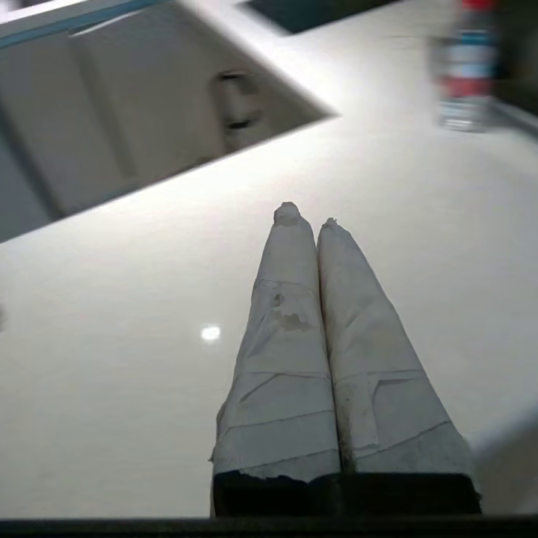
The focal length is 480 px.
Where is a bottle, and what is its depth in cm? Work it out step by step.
Location: (471, 47)
Opposite edges: (445, 62), (493, 67)
Span in pixels = √((493 - 445)² + (67 - 62)²) = 48 px
True span ≈ 7.8 cm
Depth = focal length · true span / span in pixels = 480 · 7.8 / 48 = 78.0 cm
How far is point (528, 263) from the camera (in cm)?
60.4
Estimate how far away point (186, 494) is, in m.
0.452
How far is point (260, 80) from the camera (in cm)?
116.1
